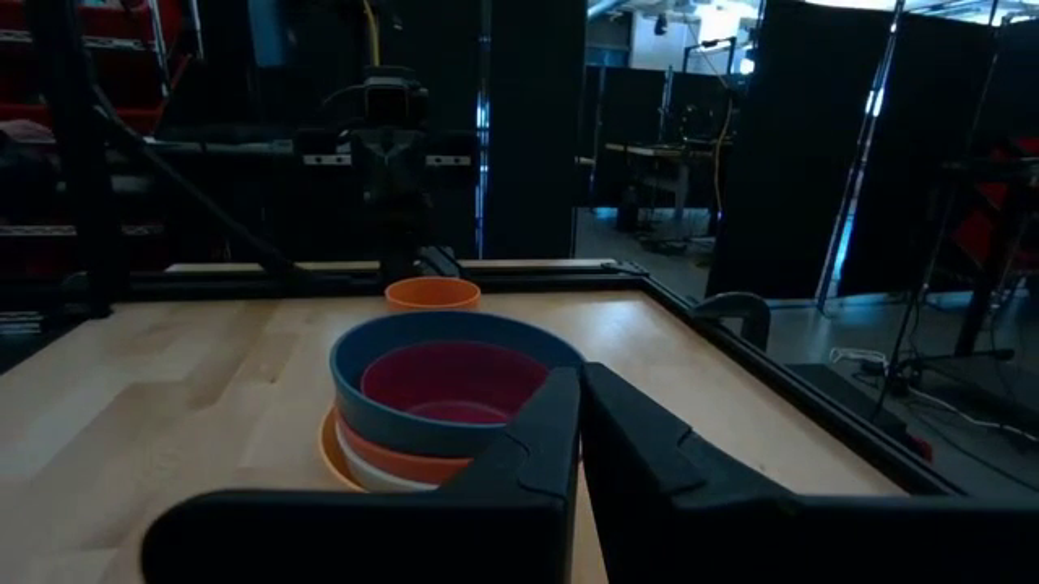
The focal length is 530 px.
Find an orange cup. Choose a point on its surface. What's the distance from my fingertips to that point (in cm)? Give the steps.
Where the fingertips would meet: at (576, 386), depth ≈ 10.9 cm
Orange cup: at (431, 292), depth ≈ 50.4 cm
Ahead = object depth - fingertip depth = 50.4 - 10.9 = 39.5 cm
Right of the fingertips ≈ -10.1 cm
Down from the fingertips ≈ -2.2 cm
Distance = sqrt(ahead^2 + right^2 + down^2) = sqrt(39.5^2 + (-10.1)^2 + (-2.2)^2) = 40.8 cm
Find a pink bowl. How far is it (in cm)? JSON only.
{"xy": [452, 382], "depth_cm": 37.3}
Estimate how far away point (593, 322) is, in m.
0.687
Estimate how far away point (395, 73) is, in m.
0.616
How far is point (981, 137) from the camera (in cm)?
318.6
